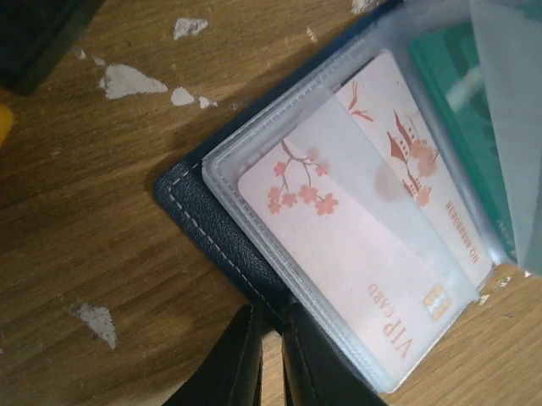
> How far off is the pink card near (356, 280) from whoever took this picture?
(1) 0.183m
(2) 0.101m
(2)
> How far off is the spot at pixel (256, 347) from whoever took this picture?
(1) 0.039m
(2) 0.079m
(2)
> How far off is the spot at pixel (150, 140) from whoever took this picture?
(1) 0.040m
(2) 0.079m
(2)
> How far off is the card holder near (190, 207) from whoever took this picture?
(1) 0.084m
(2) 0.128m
(1)
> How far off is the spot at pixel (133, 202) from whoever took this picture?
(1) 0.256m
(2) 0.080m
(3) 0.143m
(2)
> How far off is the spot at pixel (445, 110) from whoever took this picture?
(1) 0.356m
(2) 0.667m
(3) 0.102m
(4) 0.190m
(3)
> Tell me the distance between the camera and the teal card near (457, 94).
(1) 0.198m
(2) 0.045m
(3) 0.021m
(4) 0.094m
(4)
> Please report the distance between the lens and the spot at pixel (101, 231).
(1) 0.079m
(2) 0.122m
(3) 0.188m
(1)
